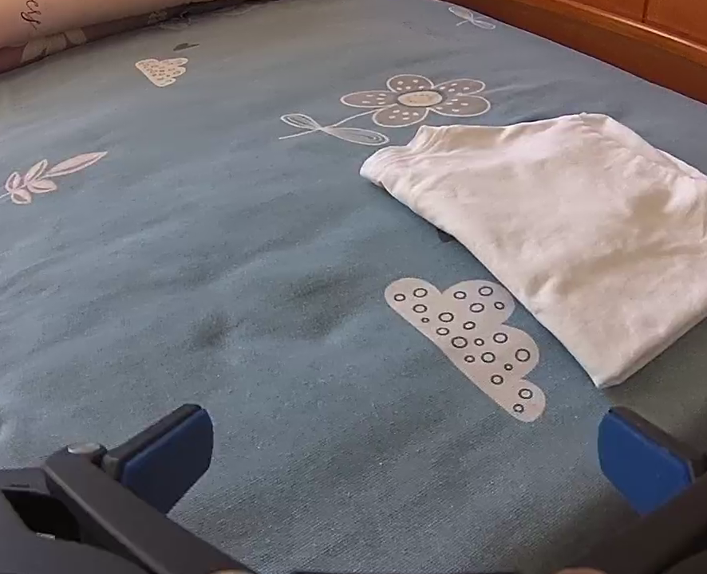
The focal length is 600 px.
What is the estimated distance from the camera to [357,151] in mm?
532

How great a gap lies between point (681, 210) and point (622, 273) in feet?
0.323

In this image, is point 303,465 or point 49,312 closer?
point 303,465

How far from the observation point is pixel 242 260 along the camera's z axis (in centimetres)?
41.8

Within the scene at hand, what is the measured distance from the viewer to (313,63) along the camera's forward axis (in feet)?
2.403

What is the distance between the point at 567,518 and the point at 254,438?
0.163 m

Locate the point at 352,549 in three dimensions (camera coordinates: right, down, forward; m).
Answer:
(-0.002, 0.120, 0.254)

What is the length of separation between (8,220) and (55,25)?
1.836 feet

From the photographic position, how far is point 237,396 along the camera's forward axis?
325 mm

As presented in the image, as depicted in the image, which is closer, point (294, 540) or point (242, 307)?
point (294, 540)

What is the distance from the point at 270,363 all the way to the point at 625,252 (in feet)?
0.791

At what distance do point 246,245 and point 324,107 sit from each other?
25.7cm

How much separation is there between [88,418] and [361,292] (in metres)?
0.190

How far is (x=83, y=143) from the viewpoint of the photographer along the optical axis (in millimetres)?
582

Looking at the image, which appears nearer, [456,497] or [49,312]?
[456,497]

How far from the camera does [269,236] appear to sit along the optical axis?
0.435 m

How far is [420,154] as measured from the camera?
0.483m

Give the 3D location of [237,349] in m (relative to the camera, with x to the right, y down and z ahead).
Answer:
(-0.070, 0.038, 0.352)

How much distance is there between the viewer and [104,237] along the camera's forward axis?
45.0cm

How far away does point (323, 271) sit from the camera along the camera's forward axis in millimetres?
402

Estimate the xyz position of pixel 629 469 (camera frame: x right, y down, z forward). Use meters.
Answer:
(0.061, 0.041, 0.118)

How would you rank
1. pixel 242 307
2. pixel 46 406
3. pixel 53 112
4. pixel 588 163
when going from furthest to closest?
pixel 53 112 > pixel 588 163 > pixel 242 307 > pixel 46 406

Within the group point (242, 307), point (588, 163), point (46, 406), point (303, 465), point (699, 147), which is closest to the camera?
point (303, 465)
